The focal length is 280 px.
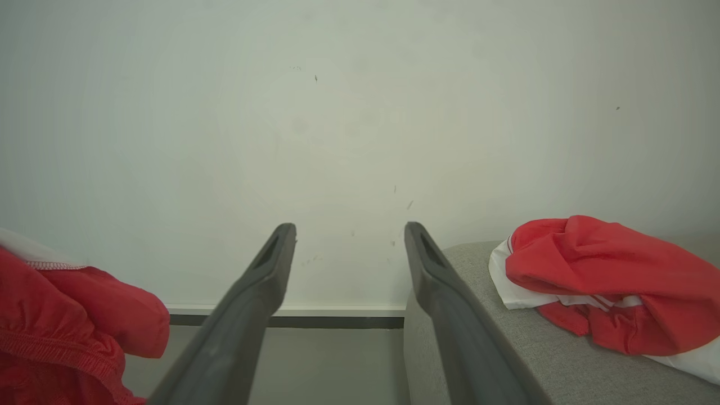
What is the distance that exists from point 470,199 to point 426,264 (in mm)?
516

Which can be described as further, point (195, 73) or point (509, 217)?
point (509, 217)

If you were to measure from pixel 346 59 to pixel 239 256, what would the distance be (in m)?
0.47

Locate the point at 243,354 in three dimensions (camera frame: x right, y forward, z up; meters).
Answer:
(-0.029, 0.066, -0.032)

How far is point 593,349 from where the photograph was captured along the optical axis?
0.25 m

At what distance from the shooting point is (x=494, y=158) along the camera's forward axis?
520 millimetres

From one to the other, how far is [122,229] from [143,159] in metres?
0.19

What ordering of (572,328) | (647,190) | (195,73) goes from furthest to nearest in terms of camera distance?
(647,190) > (195,73) > (572,328)

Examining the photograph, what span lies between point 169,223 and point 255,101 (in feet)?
1.11

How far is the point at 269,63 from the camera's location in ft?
1.51

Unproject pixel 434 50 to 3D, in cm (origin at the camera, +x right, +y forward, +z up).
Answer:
(12.2, 44.8, 29.3)

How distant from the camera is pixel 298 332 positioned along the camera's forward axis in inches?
27.36

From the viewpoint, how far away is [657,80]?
449 millimetres

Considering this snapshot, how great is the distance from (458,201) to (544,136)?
0.634 feet

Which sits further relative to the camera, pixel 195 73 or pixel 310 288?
pixel 310 288

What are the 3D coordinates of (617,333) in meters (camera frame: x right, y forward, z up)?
(0.232, 0.237, -0.098)

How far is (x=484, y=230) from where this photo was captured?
1.917 ft

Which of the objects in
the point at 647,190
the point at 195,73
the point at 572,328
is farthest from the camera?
the point at 647,190

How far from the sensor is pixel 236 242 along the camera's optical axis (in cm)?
60.9

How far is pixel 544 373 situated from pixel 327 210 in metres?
0.44

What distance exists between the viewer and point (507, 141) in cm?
50.6

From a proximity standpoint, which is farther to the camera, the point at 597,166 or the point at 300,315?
the point at 300,315

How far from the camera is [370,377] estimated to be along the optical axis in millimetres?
588
